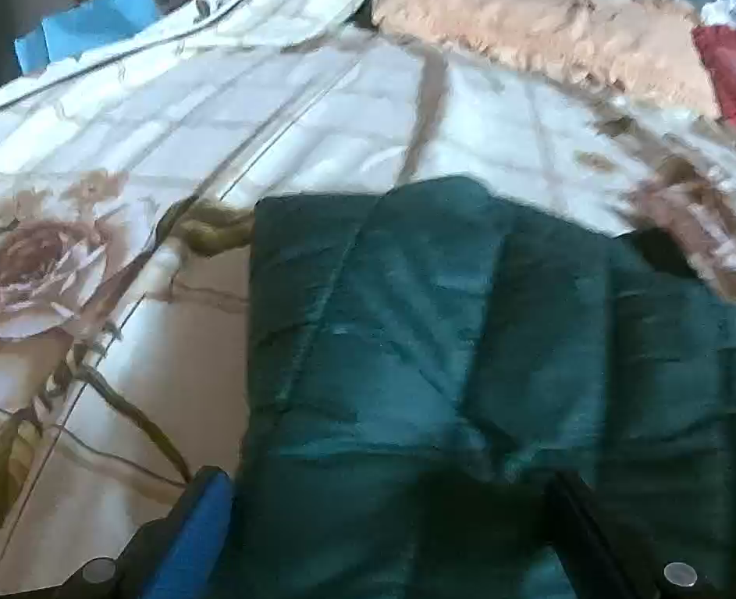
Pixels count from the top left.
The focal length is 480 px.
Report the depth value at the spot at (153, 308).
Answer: 8.6 inches
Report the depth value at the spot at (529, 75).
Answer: 20.7 inches
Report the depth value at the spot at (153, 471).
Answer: 6.4 inches
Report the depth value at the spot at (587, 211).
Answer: 12.0 inches
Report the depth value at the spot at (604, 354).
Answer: 5.6 inches
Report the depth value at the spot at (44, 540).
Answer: 5.3 inches
